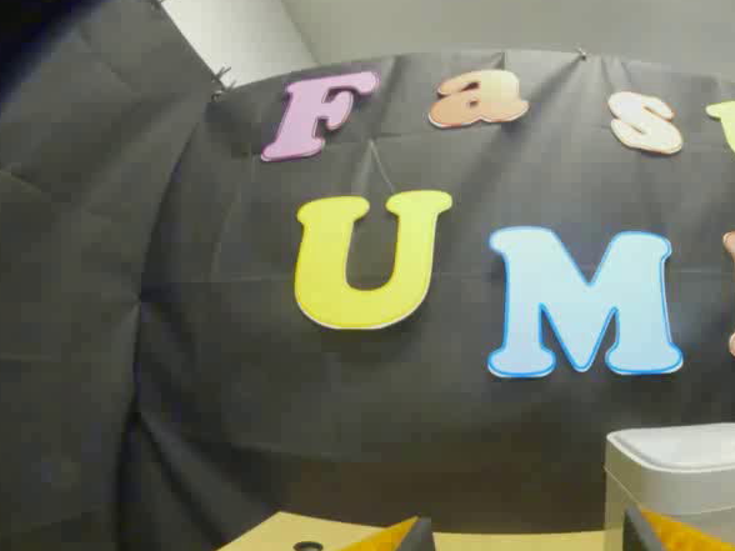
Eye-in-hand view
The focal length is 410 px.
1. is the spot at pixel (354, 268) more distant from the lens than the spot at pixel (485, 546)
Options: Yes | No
Yes
